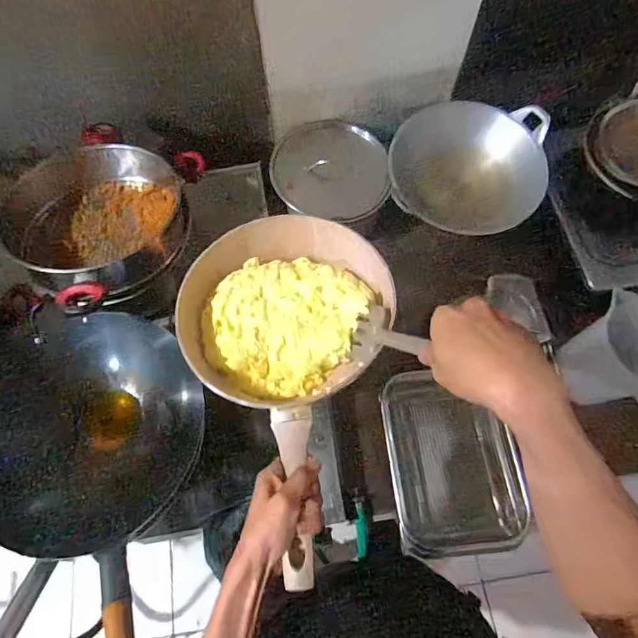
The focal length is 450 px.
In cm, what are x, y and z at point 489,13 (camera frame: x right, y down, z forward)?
(30.9, -55.9, 81.9)

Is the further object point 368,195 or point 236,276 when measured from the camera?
point 368,195

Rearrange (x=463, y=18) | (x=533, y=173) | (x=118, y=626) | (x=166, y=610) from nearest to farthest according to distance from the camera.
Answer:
(x=118, y=626) → (x=463, y=18) → (x=533, y=173) → (x=166, y=610)

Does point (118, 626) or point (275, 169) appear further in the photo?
point (275, 169)

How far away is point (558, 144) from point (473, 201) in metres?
0.186

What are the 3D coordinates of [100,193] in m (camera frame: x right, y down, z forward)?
(-0.478, -0.275, 0.941)

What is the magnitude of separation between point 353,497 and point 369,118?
79.5 centimetres

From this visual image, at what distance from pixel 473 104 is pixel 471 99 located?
0.042 ft

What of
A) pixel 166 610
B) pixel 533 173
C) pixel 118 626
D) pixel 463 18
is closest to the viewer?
pixel 118 626

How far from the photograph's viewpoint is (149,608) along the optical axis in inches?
51.66

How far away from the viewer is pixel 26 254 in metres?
0.832

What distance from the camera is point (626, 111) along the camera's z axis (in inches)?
35.14

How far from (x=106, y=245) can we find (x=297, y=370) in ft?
1.717

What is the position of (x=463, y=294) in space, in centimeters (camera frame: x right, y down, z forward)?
(29.1, -5.2, 92.8)

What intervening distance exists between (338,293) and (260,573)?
1.216 feet

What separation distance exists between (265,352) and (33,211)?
2.065 feet

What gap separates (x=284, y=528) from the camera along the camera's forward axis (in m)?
0.455

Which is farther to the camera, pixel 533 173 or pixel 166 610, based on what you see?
pixel 166 610

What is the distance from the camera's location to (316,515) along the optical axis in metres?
0.472

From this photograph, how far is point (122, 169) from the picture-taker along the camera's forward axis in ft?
2.987

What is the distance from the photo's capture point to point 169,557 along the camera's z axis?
4.497 ft

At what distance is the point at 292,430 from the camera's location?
54.1 centimetres

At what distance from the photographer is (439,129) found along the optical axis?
3.279 feet
